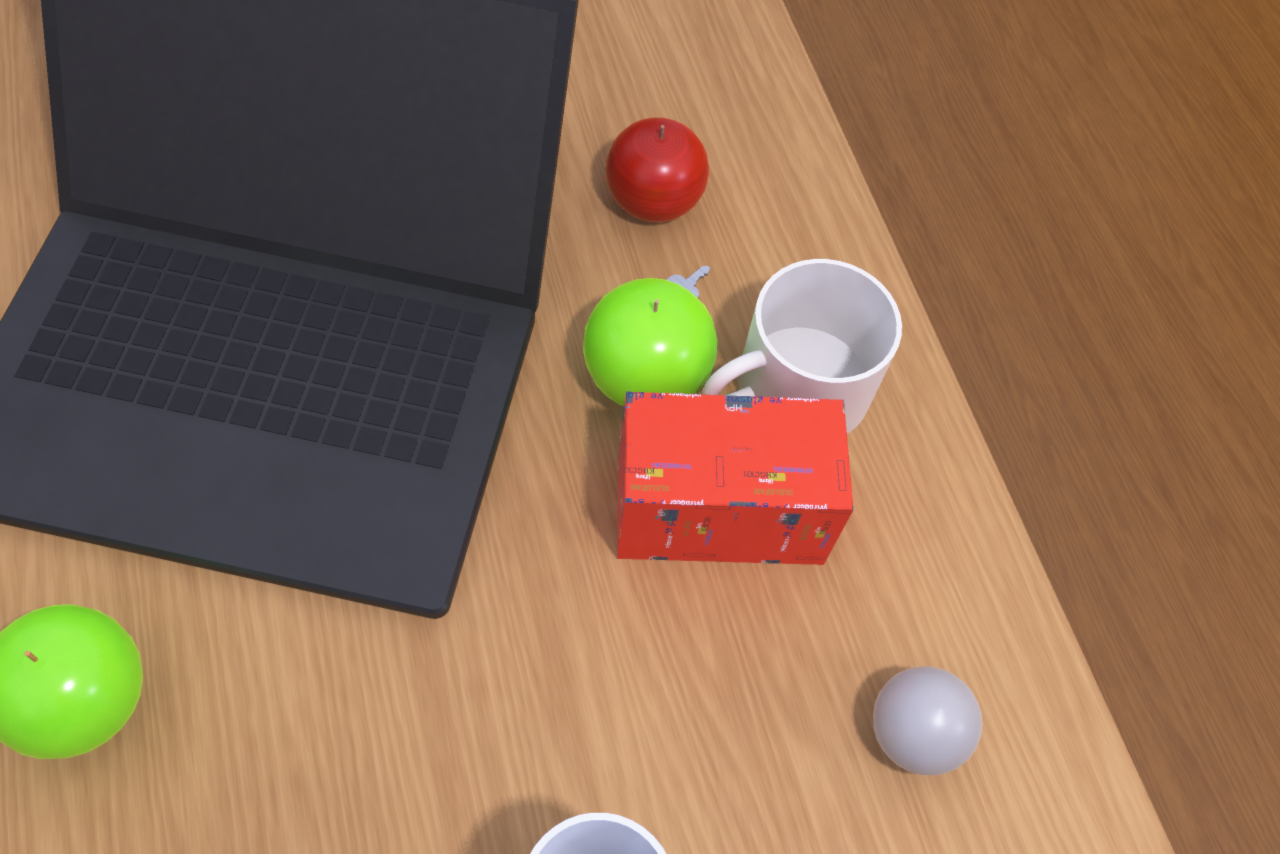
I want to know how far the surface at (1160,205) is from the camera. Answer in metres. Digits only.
2.064
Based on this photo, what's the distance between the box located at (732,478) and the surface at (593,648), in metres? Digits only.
0.128
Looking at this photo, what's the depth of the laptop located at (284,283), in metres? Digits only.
0.770
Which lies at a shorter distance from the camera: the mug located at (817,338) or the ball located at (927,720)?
ball
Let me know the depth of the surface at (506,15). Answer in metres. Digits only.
0.683
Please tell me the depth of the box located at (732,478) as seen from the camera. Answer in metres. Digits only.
0.650
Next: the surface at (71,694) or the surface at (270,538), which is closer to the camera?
surface at (71,694)
